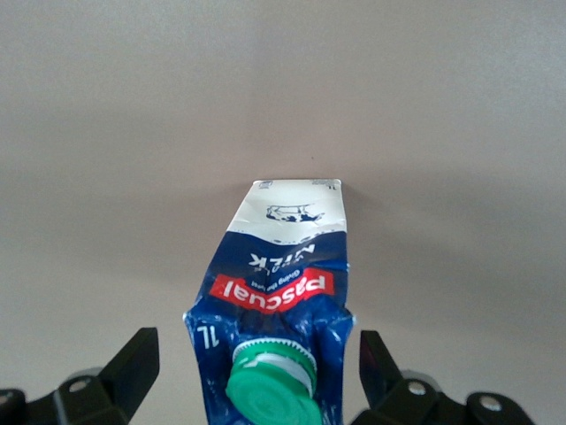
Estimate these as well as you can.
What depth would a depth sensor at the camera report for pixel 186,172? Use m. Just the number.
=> 0.296
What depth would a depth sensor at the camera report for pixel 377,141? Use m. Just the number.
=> 0.272
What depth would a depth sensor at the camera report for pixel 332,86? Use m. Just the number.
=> 0.261
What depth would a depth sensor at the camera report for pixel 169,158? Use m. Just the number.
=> 0.293
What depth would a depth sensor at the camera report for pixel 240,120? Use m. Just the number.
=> 0.277
